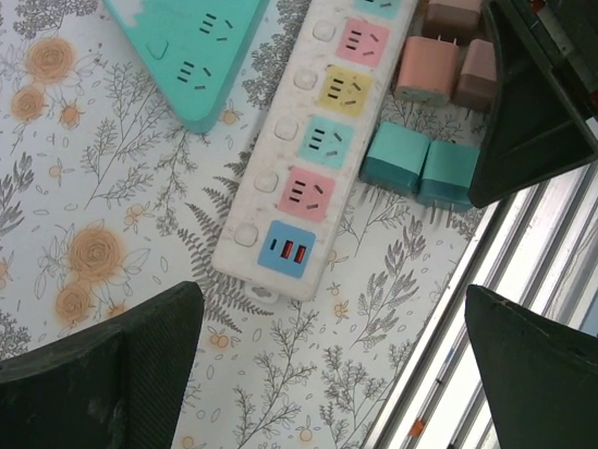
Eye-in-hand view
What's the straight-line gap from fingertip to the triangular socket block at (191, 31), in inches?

10.4

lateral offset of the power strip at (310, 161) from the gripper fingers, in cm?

left 1.6

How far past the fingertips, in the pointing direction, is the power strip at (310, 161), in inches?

6.4

